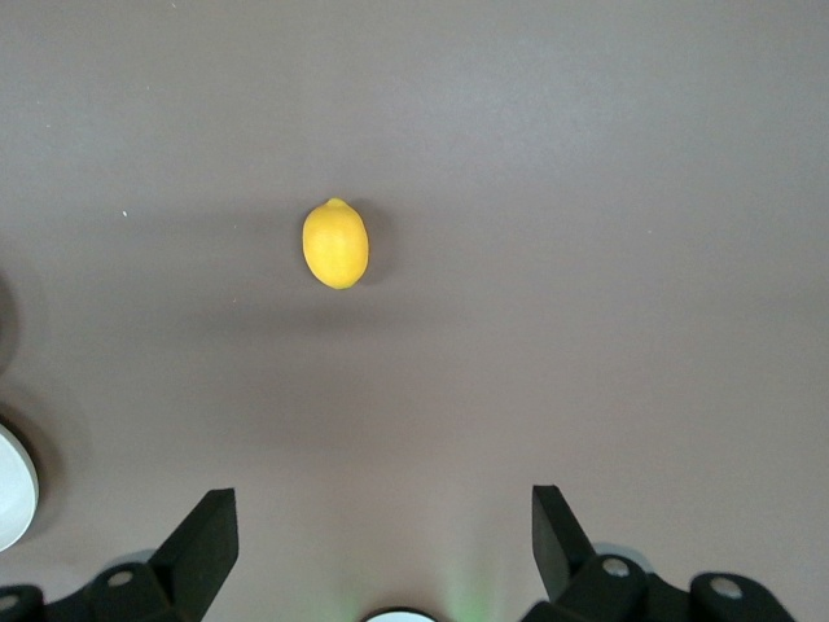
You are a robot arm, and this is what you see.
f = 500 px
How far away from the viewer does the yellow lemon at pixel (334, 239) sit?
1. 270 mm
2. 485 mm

2

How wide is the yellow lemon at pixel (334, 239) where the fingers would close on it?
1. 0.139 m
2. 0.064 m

2

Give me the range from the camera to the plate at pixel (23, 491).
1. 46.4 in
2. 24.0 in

2

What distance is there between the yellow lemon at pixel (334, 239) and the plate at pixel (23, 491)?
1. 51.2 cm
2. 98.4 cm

1

